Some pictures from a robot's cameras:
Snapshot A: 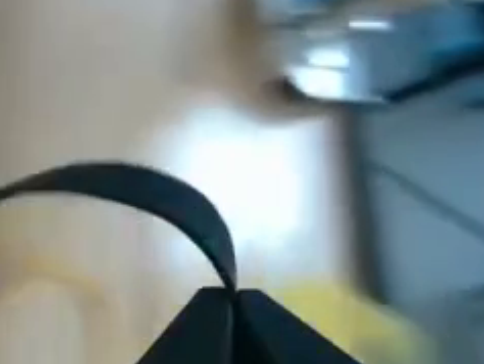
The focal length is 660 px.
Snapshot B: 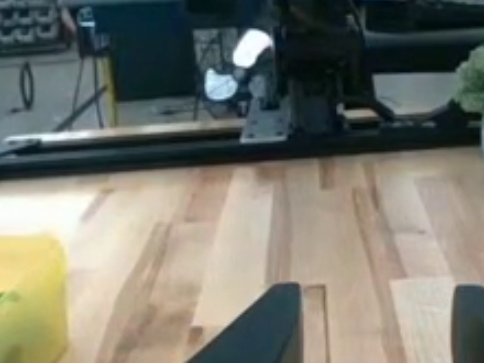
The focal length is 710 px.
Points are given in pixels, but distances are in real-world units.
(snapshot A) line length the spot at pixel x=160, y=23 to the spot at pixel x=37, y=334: 23.6 cm.
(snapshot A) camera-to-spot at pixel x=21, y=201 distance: 31.9 cm.
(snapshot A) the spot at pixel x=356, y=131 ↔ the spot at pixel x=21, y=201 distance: 36.4 cm.
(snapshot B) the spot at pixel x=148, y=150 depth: 56.7 cm.
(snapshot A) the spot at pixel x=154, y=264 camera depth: 37.7 cm.
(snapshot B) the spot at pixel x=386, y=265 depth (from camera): 39.3 cm.
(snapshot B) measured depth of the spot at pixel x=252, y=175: 52.0 cm.
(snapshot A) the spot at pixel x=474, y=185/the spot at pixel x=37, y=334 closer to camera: The spot at pixel x=37, y=334.
